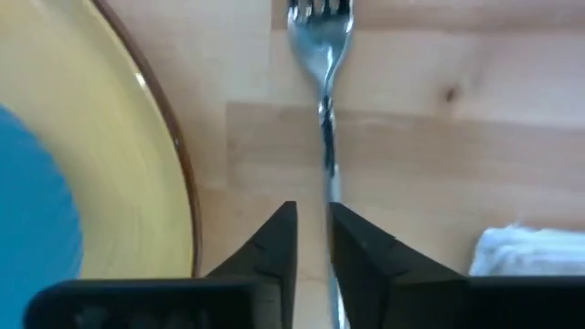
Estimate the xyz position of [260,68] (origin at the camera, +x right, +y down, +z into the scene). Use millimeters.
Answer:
(-13, -42, 129)

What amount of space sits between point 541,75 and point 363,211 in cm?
9.0

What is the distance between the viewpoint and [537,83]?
4.56 inches

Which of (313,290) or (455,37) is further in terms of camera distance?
(313,290)

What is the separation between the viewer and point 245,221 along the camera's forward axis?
0.155 metres

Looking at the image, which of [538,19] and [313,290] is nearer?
[538,19]

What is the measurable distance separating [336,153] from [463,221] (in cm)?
6.9

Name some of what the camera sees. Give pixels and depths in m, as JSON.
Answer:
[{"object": "fork", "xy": [322, 109], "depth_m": 0.130}]

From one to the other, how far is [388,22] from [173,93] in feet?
0.319

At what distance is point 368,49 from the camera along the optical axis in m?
0.120

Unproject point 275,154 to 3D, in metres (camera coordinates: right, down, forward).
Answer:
(-0.007, -0.005, 0.141)

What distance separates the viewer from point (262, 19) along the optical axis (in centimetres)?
12.3

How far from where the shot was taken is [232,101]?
13.5cm

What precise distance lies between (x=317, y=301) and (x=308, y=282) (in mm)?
13

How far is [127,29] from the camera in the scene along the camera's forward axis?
0.129 m

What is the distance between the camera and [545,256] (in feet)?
0.436

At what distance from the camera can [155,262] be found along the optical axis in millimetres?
169

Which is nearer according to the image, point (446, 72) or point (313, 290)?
point (446, 72)
